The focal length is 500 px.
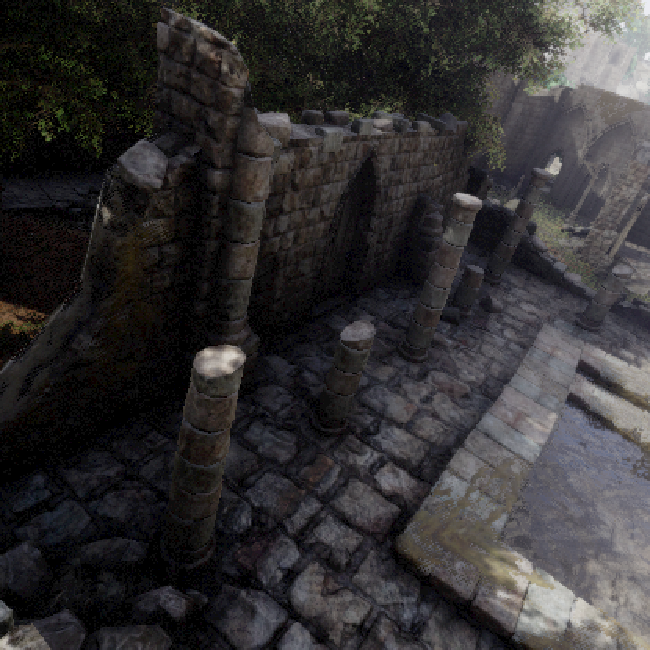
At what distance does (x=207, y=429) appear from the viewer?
533 centimetres

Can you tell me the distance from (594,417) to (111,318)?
11.4m

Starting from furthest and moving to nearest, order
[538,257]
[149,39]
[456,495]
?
[538,257], [149,39], [456,495]

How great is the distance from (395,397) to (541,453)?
335cm

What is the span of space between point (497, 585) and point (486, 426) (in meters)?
3.32

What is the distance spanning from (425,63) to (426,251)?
5.62 metres

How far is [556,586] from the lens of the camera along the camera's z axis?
745 centimetres

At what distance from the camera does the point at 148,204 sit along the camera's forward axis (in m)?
6.40

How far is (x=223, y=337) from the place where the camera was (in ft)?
27.7

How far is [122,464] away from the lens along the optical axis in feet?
25.4

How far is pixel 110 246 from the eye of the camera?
21.7 ft

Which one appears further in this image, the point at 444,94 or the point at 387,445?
the point at 444,94

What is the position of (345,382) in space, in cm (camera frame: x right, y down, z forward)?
(36, 99, 866)

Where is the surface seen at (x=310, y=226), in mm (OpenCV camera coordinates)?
(-277, -2022, 10164)

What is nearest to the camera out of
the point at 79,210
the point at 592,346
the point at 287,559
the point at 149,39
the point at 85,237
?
the point at 287,559

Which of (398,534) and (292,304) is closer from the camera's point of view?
(398,534)

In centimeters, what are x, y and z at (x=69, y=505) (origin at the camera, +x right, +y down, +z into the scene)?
(-347, 244, 700)

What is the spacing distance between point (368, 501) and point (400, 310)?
671cm

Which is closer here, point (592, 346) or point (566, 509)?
point (566, 509)

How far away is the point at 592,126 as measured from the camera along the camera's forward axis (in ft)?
138

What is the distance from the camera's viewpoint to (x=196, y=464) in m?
5.61

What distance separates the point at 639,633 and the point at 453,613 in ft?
10.6

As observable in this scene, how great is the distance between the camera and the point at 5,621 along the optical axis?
2298 millimetres
